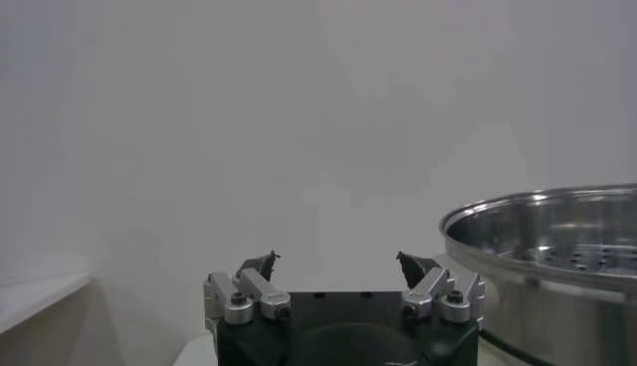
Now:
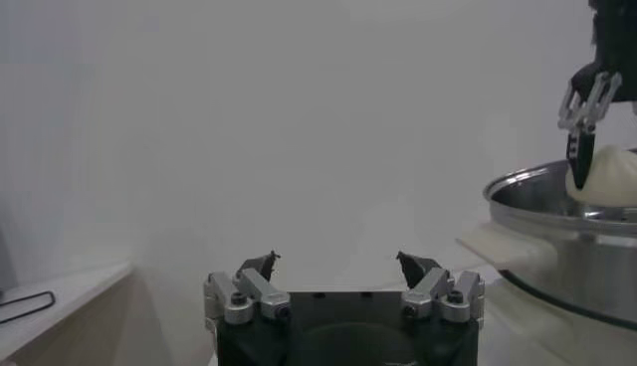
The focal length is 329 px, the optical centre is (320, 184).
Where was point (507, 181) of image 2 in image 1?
[464, 212]
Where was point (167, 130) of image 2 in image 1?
[136, 139]
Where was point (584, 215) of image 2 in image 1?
[538, 250]
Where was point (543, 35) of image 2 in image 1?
[516, 66]
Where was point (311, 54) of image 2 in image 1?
[287, 70]
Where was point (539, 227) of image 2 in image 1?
[487, 266]
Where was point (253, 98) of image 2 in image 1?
[226, 111]
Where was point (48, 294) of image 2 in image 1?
out of view
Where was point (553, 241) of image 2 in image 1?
[499, 281]
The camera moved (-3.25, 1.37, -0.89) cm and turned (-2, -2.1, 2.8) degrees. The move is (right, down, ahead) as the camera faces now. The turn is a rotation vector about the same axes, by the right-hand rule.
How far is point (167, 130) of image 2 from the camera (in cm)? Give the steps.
Match in image 1: (136, 139)
Lens distortion: small
Corrected for the turn = (136, 139) rotated by (2, 2.1, -2.8) degrees = (148, 137)
Parallax in x = 148 - 167 = -19 px
Pixels from centre = 148 - 320 = -172 px
Depth = (focal length * move right - pixels from centre * move ahead) / parallax = (329 * (-3.25) - (-172) * (-0.89)) / (-19) = (-1069.25 - 153.08) / (-19) = -1222.33 / (-19) = 64.3 cm
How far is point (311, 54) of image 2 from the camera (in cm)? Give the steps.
Match in image 1: (287, 70)
Lens distortion: small
Corrected for the turn = (287, 70) rotated by (2, 2.1, -2.8) degrees = (293, 59)
Parallax in x = 293 - 311 = -18 px
Pixels from centre = 293 - 320 = -27 px
Depth = (focal length * move right - pixels from centre * move ahead) / parallax = (329 * (-3.25) - (-27) * (-0.89)) / (-18) = (-1069.25 - 24.03) / (-18) = -1093.28 / (-18) = 60.7 cm
